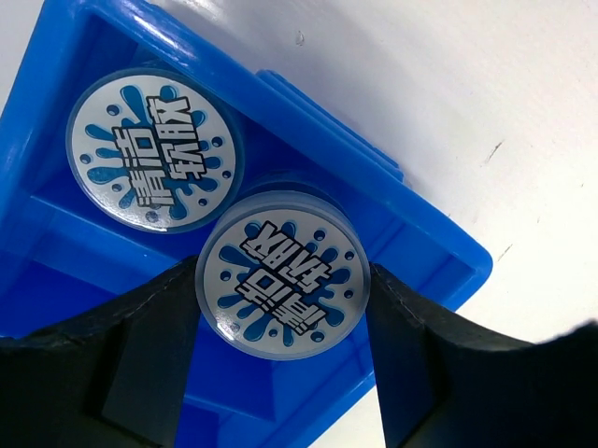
Q: What lateral correction lines the TCP up with the tray @ x=430, y=253? (in m)
A: Roughly 0.076m right for the tray @ x=430, y=253.
Q: what's the forward distance to the tray @ x=430, y=253 from the fingertips along the gripper's pointing direction
(in m)
A: It's 0.032m.
Q: How big is the gap between the gripper tips and the tub @ x=282, y=285? (in m)
A: 0.020m away.
